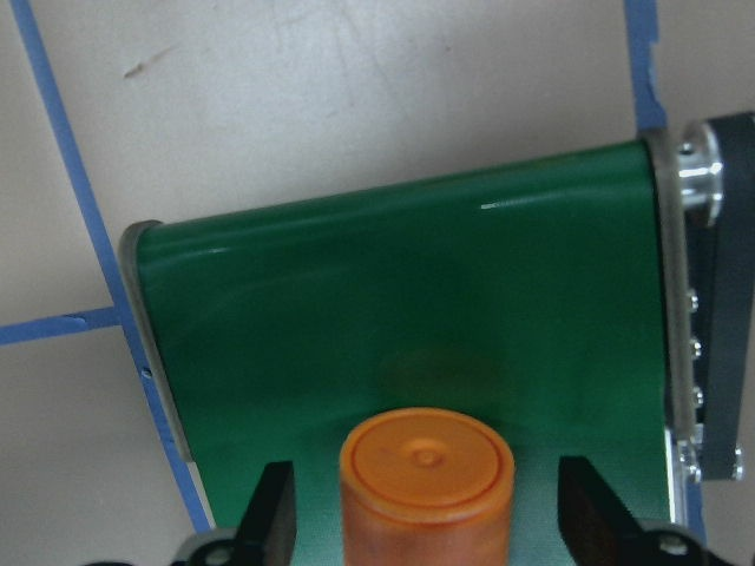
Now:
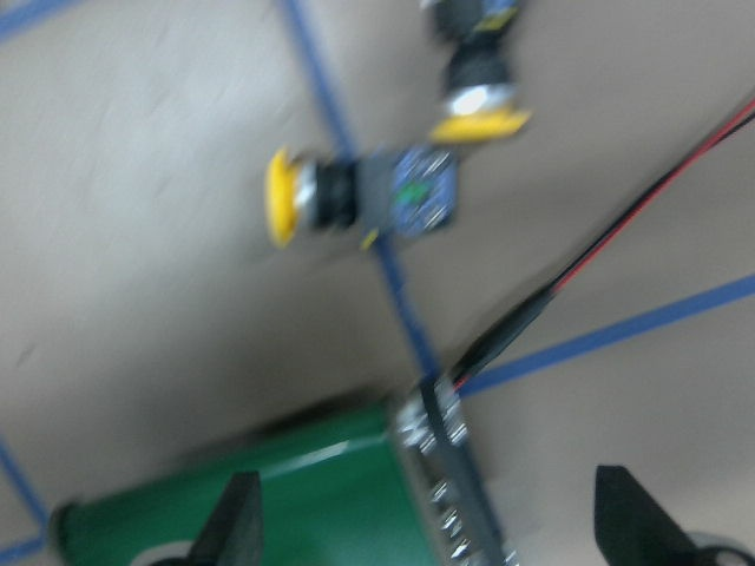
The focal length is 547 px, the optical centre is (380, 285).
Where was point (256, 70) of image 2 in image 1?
out of view
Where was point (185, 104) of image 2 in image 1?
out of view
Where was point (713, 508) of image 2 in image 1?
out of view
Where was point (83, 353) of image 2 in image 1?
[198, 80]
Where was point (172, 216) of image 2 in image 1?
out of view
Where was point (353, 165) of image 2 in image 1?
out of view
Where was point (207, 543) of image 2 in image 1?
on the gripper
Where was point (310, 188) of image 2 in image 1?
out of view
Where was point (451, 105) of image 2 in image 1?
out of view
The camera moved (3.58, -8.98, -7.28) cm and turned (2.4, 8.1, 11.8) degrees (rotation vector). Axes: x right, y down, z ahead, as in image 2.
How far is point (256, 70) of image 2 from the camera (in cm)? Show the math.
Same point in image 1: out of view, so can't triangulate
Estimated depth ≈ 24.6 cm
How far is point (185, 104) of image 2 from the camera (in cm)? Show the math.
Same point in image 1: out of view, so can't triangulate
Estimated depth ≈ 25.1 cm
